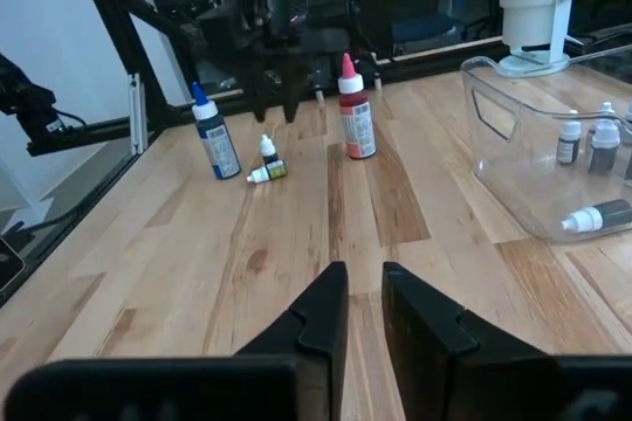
(1) Stitching this image onto the left end of a panorama, would the blue-capped bottle @ (210, 121) sit nearer the stitch line than the far edge?
Solution: no
(2) Which way should the camera pan to push the blue-capped bottle @ (210, 121) further from the centre of the view, left or right?
Solution: right
(3) With view-space z negative in front of the camera, would the blue-capped bottle @ (210, 121) or the small bottle @ (612, 214) have a z of greater magnitude? Answer the small bottle @ (612, 214) or the blue-capped bottle @ (210, 121).
Solution: the blue-capped bottle
(4) If the robot must leave behind whichever item appears nearer the bottom of the photo, which of the small bottle @ (612, 214) or the blue-capped bottle @ (210, 121) does it take?
Solution: the blue-capped bottle
(5) With the camera held level facing north, which way from centre lies the small bottle @ (612, 214), east or west?
Solution: east
